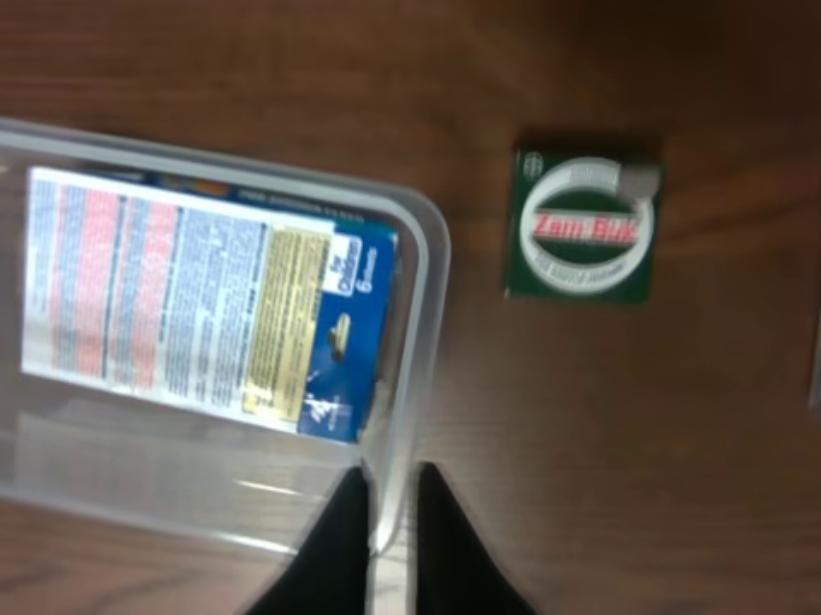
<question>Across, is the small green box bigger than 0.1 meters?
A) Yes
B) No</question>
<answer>B</answer>
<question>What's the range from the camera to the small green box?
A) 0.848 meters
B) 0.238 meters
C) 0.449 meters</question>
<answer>B</answer>
